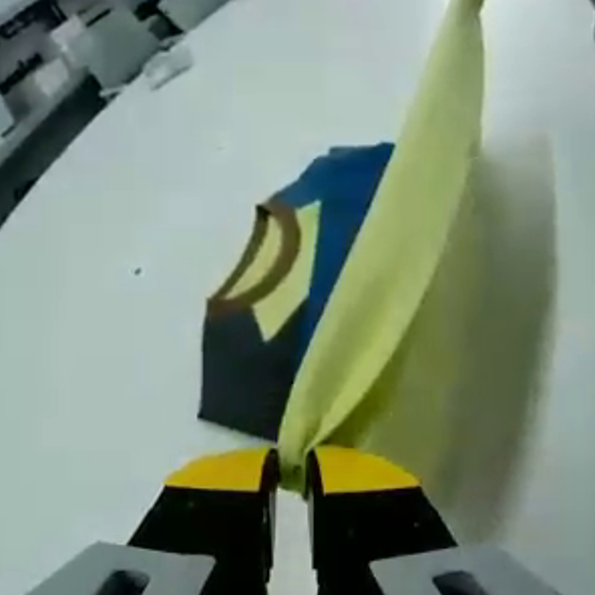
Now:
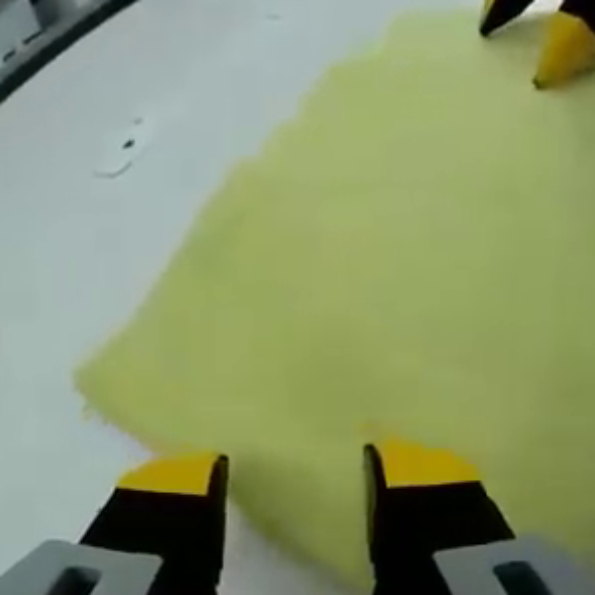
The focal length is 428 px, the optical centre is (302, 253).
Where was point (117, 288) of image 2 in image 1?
[154, 362]
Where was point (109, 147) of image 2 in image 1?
[124, 269]
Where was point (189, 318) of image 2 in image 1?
[195, 372]
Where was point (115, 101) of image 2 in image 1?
[117, 228]
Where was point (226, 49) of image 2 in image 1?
[188, 182]
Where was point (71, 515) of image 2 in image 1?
[150, 478]
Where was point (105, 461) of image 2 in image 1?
[165, 447]
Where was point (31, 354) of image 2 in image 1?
[109, 405]
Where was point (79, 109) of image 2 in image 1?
[89, 233]
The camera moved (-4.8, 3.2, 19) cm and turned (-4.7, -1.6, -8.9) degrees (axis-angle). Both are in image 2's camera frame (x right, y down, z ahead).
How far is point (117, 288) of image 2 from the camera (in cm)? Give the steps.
Same point in image 1: (154, 362)
Lens distortion: too large to triangulate
Depth by eye ≈ 20.9 cm
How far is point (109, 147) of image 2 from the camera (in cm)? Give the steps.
Same point in image 1: (124, 269)
Lens distortion: too large to triangulate
Depth by eye ≈ 32.0 cm
